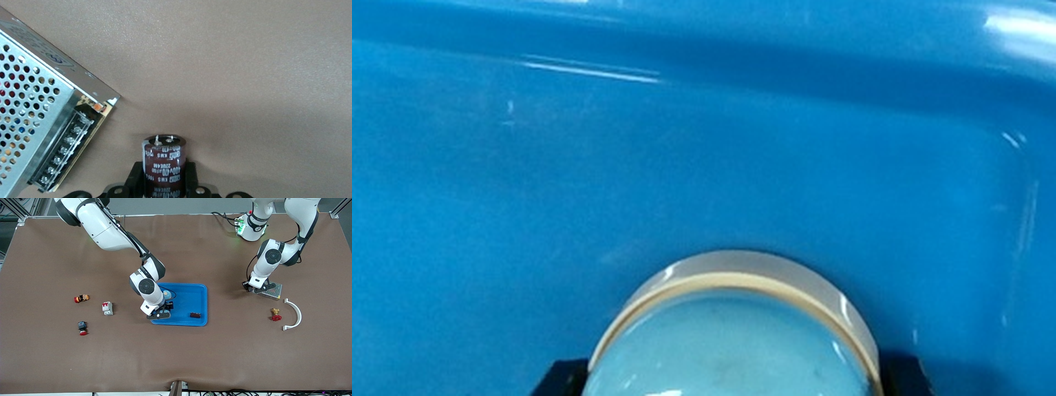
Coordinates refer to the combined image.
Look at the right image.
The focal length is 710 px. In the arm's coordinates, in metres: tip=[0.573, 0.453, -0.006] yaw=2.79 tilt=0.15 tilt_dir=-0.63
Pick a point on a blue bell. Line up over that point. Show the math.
Blue bell: pixel (735, 363)
Where the gripper would land: (735, 385)
Offset right in the picture ~ 0.008 m
Offset up in the picture ~ 0.021 m
Picture right, in the arm's axes = (cos(yaw), sin(yaw)) = (cos(2.79), sin(2.79)) = (-0.939, 0.344)
Picture up, in the arm's axes = (-sin(yaw), cos(yaw)) = (-0.344, -0.939)
Move = offset right * picture right + offset up * picture up = 0.008 * (-0.939, 0.344) + 0.021 * (-0.344, -0.939) = (-0.015, -0.017) m
Target = tip + move = (0.573, 0.453) + (-0.015, -0.017) = (0.558, 0.436) m
Distance to move = sqrt((-0.015)**2 + (-0.017)**2) = 0.023 m
Lined up already (within 0.02 m)? 0.023 >= 0.02, so no
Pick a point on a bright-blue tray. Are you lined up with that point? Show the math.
Bright-blue tray: pixel (742, 110)
Where the gripper would land: (735, 385)
Offset right in the picture ~ 0.003 m
Offset up in the picture ~ 0.064 m
Picture right, in the arm's axes = (cos(yaw), sin(yaw)) = (cos(2.79), sin(2.79)) = (-0.939, 0.344)
Picture up, in the arm's axes = (-sin(yaw), cos(yaw)) = (-0.344, -0.939)
Move = offset right * picture right + offset up * picture up = 0.003 * (-0.939, 0.344) + 0.064 * (-0.344, -0.939) = (-0.025, -0.059) m
Target = tip + move = (0.573, 0.453) + (-0.025, -0.059) = (0.548, 0.394) m
Distance to move = sqrt((-0.025)**2 + (-0.059)**2) = 0.064 m
Lined up (within 0.02 m)? 0.064 >= 0.02, so no
